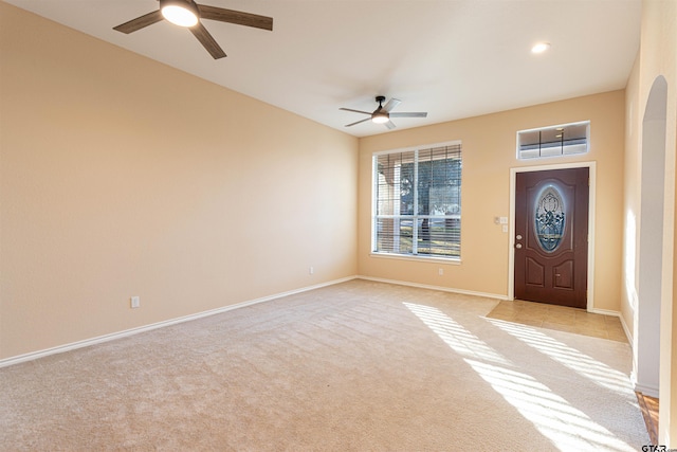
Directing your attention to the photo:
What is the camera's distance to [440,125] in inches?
233

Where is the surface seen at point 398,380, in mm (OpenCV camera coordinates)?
(488, 1262, 2604)

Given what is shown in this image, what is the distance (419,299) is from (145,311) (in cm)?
389

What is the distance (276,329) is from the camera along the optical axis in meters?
3.77

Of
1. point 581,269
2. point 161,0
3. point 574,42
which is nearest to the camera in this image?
point 161,0

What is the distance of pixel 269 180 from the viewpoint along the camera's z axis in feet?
16.8

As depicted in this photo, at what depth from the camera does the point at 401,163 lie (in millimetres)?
6551

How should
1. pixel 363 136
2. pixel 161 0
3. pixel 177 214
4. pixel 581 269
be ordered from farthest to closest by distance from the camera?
pixel 363 136 → pixel 581 269 → pixel 177 214 → pixel 161 0

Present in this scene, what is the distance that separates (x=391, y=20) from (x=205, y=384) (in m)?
3.51

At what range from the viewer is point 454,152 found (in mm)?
5840

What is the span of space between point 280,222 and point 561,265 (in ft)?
14.5

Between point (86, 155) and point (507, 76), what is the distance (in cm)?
489

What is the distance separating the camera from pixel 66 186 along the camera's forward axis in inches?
123

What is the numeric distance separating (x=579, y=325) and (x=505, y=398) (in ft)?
8.02

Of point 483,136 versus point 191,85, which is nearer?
point 191,85

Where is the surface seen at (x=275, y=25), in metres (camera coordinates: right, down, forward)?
(-0.60, -1.89, 3.02)

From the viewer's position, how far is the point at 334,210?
21.1ft

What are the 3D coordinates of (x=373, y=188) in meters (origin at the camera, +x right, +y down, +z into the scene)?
(0.77, -0.80, 6.93)

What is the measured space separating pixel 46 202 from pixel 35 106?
0.88 meters

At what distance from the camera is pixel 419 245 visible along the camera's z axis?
6363mm

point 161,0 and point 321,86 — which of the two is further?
point 321,86

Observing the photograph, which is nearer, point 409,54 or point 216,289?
point 409,54

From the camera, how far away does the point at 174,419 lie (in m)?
2.08
